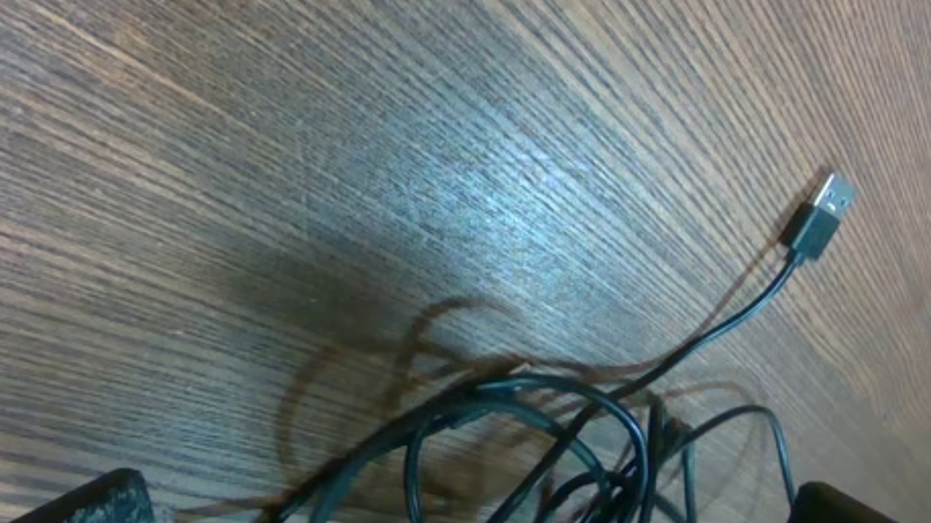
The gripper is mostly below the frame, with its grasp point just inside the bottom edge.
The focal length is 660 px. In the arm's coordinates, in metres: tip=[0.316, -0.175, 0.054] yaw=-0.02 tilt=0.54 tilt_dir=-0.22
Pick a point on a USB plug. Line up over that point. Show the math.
USB plug: at (813, 222)
Where the gripper would land: (316, 283)
Error right in the picture ≈ 0.174 m
Error up in the picture ≈ -0.026 m (measured in the arm's xy plane; from this camera angle, the point appears above the landing spot)
Picture right, in the arm's axes = (cos(yaw), sin(yaw)) = (cos(-0.02), sin(-0.02)) = (1.000, -0.020)
Picture up, in the arm's axes = (-sin(yaw), cos(yaw)) = (0.020, 1.000)
Move = error right × picture right + error up × picture up = 0.174 × (1.000, -0.020) + (-0.026) × (0.020, 1.000) = (0.173, -0.029) m
Target = tip + move = (0.316, -0.175) + (0.173, -0.029) = (0.489, -0.204) m
Distance to move = √(0.173² + (-0.029)²) = 0.175 m
Lined up before the move (within 0.02 m)? 0.175 ≥ 0.02, so no
